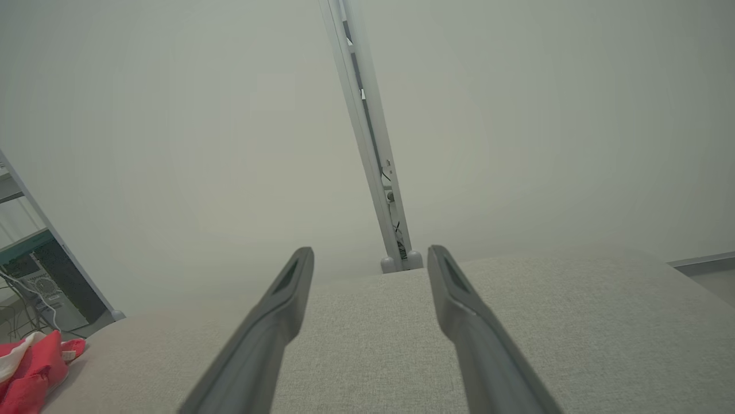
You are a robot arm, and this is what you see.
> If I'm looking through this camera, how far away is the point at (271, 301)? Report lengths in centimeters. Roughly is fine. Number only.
8
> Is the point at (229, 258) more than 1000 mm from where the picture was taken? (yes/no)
no
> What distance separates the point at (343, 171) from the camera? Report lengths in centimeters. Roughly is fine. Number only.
70
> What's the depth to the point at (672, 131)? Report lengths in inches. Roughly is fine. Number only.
23
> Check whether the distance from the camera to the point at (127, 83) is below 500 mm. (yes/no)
no
